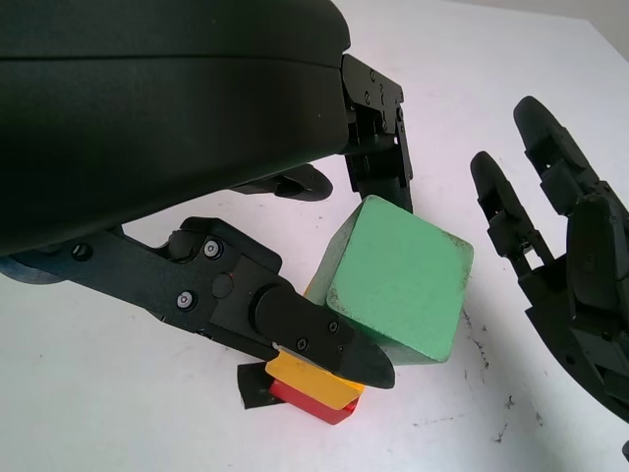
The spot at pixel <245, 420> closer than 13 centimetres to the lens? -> no
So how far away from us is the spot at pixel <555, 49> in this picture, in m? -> around 0.580 metres
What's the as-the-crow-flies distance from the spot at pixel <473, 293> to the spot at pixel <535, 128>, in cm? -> around 15.0 centimetres
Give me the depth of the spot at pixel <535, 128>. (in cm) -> around 22.2 centimetres
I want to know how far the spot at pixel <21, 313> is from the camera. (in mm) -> around 245 millimetres
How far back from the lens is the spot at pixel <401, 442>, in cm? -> around 24.8 centimetres
